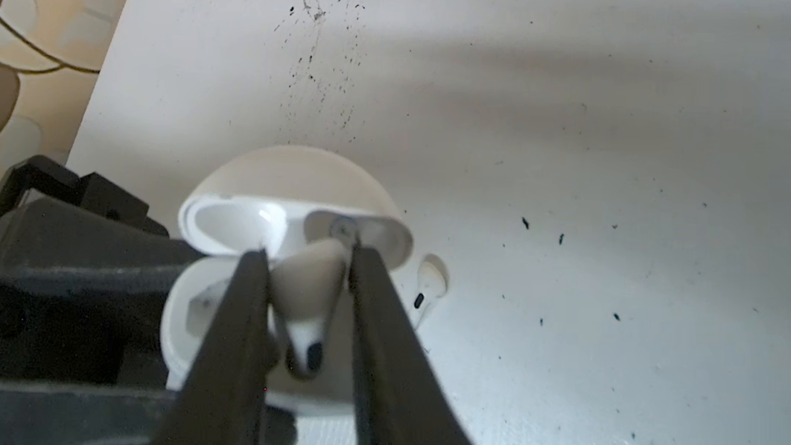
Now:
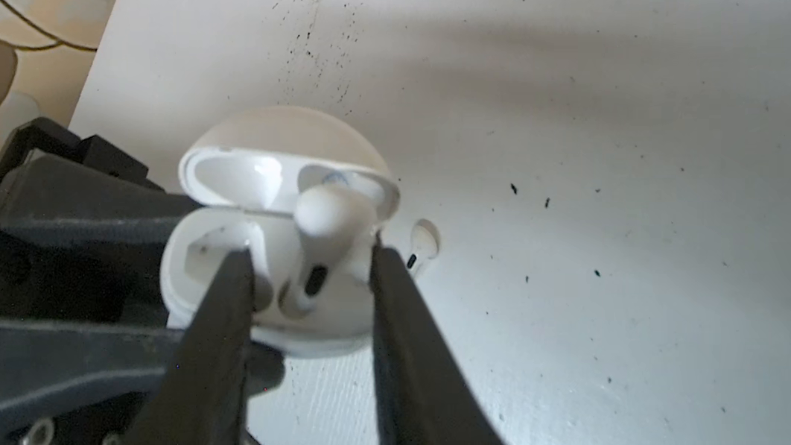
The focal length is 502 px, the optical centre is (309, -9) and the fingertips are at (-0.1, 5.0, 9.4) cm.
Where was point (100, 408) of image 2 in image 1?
out of view
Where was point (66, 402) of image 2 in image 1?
out of view
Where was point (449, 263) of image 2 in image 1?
[459, 303]
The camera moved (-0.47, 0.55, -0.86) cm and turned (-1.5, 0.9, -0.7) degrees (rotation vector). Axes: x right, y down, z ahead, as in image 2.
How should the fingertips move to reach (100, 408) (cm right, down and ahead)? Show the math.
Same point in image 1: out of view, so can't triangulate
Estimated depth ≈ 12.9 cm
Right of the camera ≈ -5.4 cm
Down from the camera ≈ 10.1 cm
From the fingertips = (right, down, depth) - fingertips = (-5.4, 10.1, 12.9) - (-0.1, 5.0, 9.4) = (-5.3, 5.1, 3.5) cm
Is that point where the fingertips would close? no
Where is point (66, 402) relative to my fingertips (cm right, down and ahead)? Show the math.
Same point in image 1: out of view, so can't triangulate
Estimated depth ≈ 10.7 cm
Right of the camera ≈ -5.2 cm
Down from the camera ≈ 8.2 cm
From the fingertips = (right, down, depth) - fingertips = (-5.2, 8.2, 10.7) - (-0.1, 5.0, 9.4) = (-5.1, 3.2, 1.3) cm
Is that point where the fingertips would close? no
